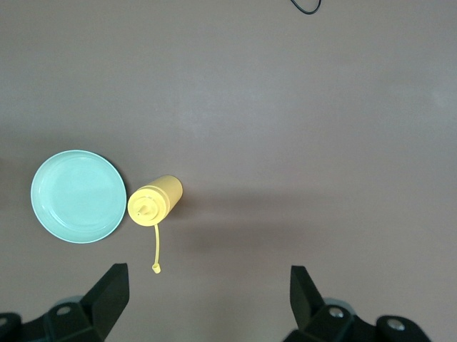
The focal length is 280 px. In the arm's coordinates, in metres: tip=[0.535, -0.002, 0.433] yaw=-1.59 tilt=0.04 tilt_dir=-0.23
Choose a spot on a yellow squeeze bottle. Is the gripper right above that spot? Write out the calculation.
Yellow squeeze bottle: pixel (150, 204)
Spot straight below the gripper: (221, 184)
Offset right in the image ≈ -0.107 m
Offset up in the image ≈ -0.008 m
Image right, in the arm's axes = (cos(yaw), sin(yaw)) = (cos(-1.59), sin(-1.59)) = (-0.019, -1.000)
Image up, in the arm's axes = (-sin(yaw), cos(yaw)) = (1.000, -0.019)
Move = offset right × image right + offset up × image up = -0.107 × (-0.019, -1.000) + (-0.008) × (1.000, -0.019) = (-0.006, 0.107) m
Goal = tip + move = (0.535, -0.002) + (-0.006, 0.107) = (0.529, 0.105) m
Distance to move = √((-0.006)² + 0.107²) = 0.107 m
Lined up (within 0.02 m)? 0.107 ≥ 0.02, so no
